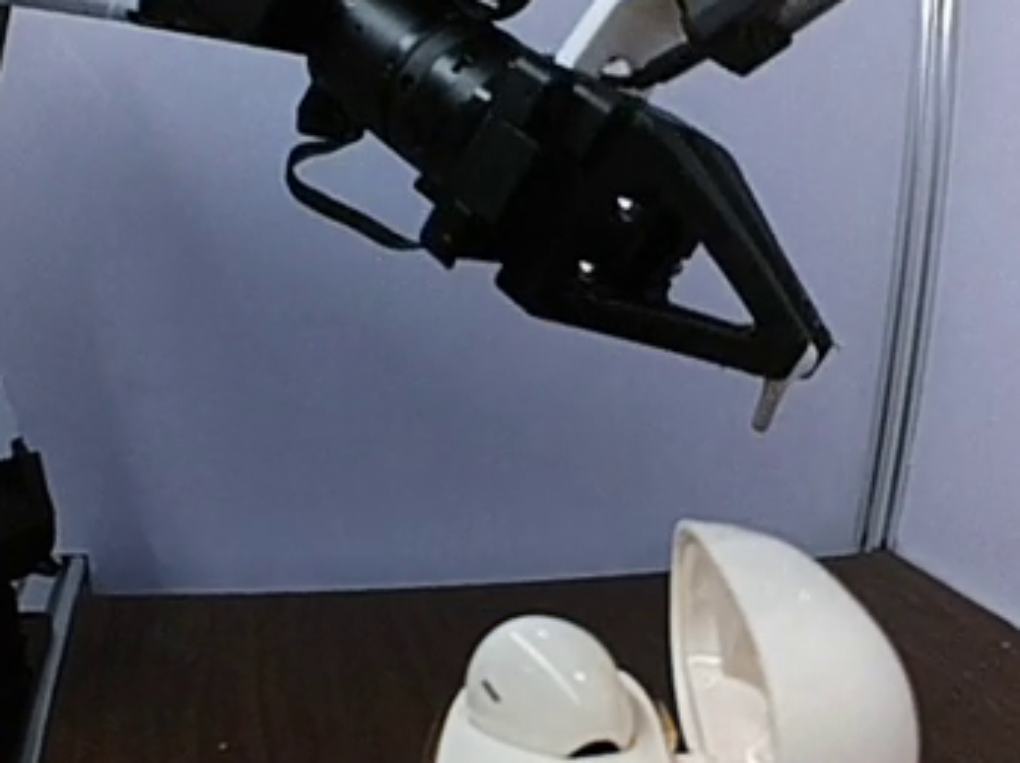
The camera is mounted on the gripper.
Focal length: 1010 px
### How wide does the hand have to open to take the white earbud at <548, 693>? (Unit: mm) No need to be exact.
14 mm

